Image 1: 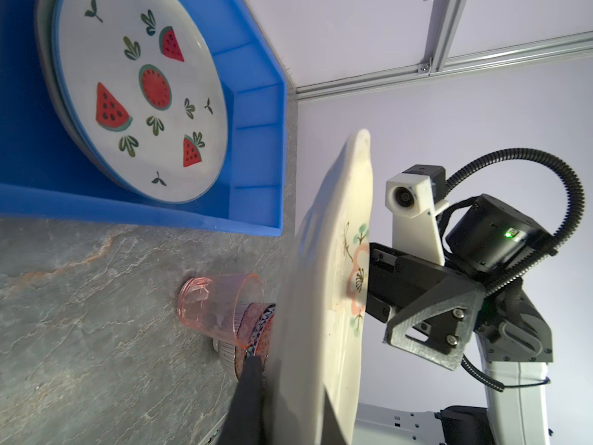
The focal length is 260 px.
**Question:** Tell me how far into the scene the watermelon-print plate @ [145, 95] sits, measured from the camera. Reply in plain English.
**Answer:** 24.1 centimetres or so.

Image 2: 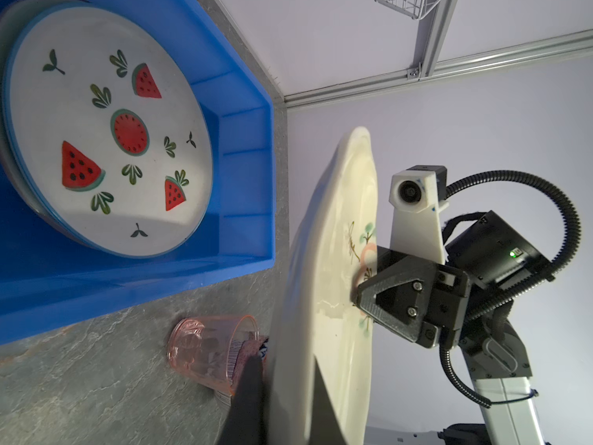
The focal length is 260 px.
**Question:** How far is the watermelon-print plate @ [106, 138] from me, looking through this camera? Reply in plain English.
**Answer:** I'd estimate 20.9 centimetres.

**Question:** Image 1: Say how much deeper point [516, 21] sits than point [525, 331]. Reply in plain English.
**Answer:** I'd say 33.6 centimetres.

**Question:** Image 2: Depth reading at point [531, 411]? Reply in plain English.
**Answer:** 32.7 centimetres.

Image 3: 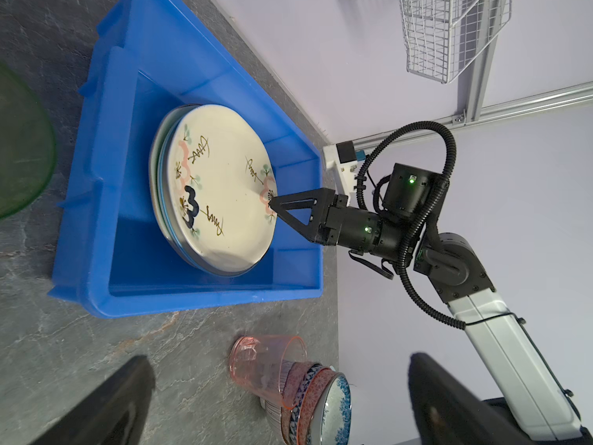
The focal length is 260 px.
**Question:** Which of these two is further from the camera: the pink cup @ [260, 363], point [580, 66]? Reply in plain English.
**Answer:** Point [580, 66] is further away.

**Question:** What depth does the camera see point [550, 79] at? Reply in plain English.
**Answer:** Looks like 66.1 centimetres.

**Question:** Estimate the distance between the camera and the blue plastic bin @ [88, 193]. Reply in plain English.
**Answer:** The depth is 16.7 centimetres.

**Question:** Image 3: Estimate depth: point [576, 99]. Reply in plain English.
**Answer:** Close to 68.2 centimetres.

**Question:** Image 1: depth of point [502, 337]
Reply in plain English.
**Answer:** Maybe 29.8 centimetres.

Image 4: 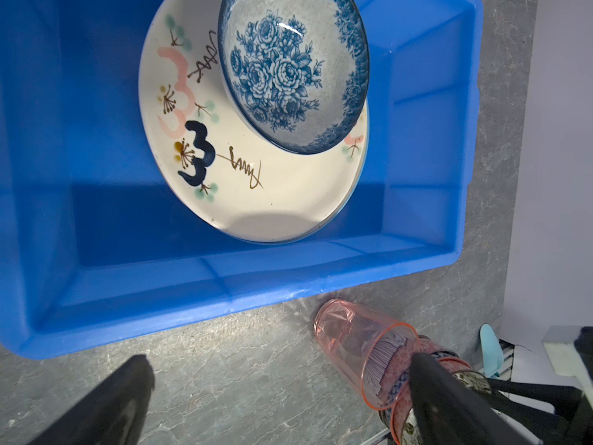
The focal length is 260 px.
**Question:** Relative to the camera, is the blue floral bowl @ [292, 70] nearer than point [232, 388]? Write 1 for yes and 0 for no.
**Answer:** 1

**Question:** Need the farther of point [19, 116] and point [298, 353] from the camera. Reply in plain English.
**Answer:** It's point [298, 353].

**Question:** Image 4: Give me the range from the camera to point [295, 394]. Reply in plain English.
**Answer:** Looks like 32.9 centimetres.

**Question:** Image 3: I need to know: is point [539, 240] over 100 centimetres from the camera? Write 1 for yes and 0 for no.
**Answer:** 0

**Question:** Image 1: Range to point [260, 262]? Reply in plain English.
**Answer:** Point [260, 262] sits about 57.7 centimetres away.

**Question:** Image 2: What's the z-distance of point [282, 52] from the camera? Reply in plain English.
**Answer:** Maybe 63.7 centimetres.

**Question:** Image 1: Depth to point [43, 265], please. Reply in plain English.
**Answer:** Roughly 19.2 centimetres from the viewpoint.

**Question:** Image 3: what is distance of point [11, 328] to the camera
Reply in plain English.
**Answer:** Somewhere near 17.8 centimetres.

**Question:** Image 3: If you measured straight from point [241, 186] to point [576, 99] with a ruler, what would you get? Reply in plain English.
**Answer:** Estimated: 83.0 centimetres.

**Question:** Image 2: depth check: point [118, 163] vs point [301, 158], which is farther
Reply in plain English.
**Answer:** My answer is point [301, 158].

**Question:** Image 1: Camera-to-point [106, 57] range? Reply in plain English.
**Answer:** The depth is 20.4 centimetres.

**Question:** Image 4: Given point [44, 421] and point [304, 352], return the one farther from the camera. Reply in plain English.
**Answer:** Farther: point [304, 352]

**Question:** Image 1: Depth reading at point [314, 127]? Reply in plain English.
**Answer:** About 84.2 centimetres from the camera.

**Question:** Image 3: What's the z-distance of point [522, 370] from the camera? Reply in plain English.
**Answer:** Looks like 34.8 centimetres.

